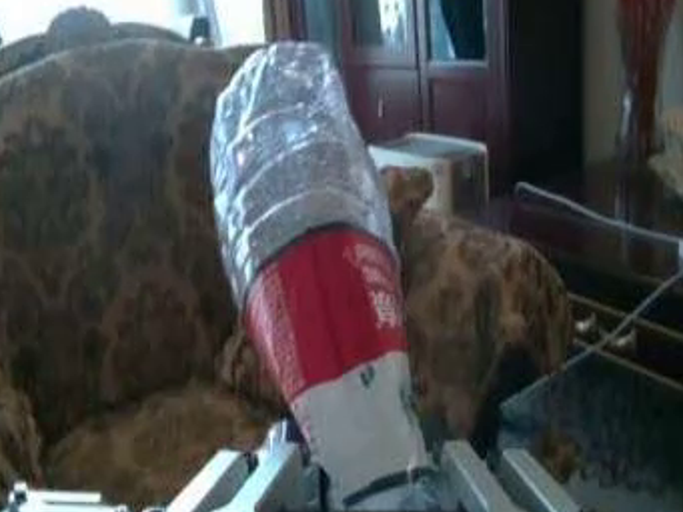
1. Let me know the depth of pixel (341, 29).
310 cm.
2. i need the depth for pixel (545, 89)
242 cm.
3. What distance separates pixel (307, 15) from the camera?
350 cm.
